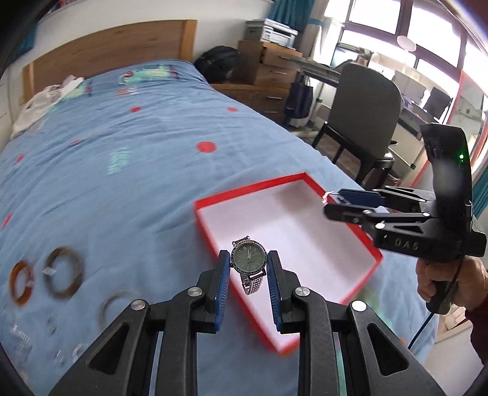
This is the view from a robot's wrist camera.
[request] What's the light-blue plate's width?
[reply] I don't see any light-blue plate in this image.
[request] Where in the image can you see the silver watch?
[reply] [249, 261]
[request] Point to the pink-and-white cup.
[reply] This photo doesn't show any pink-and-white cup.
